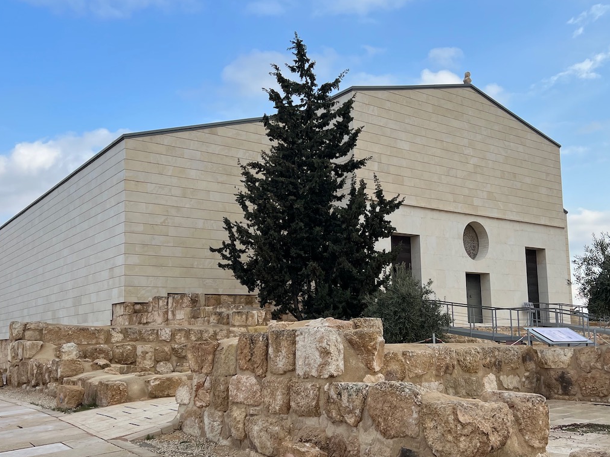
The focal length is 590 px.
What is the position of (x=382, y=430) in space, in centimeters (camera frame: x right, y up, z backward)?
(53, -140, -402)

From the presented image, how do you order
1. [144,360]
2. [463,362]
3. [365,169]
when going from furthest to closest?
[365,169] > [144,360] > [463,362]

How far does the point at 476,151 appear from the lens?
2894 cm

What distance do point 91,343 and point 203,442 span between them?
798 cm

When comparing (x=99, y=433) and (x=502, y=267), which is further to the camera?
(x=502, y=267)

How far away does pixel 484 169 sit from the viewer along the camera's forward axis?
2900cm

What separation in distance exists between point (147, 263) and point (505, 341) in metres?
13.2

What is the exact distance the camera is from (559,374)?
23.6 ft

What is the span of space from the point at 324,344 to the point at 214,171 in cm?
2037

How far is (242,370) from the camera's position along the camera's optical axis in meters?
5.89

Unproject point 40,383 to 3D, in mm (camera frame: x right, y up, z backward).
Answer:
(-5572, -3268, -12680)

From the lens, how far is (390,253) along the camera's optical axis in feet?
60.1

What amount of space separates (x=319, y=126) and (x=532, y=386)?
13.7 m

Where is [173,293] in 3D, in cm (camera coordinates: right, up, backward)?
(-495, -248, -2260)

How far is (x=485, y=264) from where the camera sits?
27.8m

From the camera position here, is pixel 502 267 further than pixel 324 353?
Yes

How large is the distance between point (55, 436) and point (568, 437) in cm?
594

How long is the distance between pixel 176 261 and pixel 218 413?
1738 cm

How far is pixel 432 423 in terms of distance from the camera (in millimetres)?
3657

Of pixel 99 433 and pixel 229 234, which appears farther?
pixel 229 234

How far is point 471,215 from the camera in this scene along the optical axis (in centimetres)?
2794

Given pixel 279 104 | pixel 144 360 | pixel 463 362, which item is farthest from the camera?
pixel 279 104

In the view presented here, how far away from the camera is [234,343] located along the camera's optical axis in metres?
6.19
